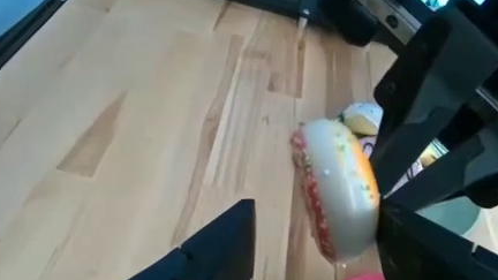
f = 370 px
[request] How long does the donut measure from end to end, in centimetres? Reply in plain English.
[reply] The actual length of the donut is close to 4.2 centimeters.
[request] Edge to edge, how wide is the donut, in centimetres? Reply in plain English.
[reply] The donut is approximately 2.1 centimeters in width.
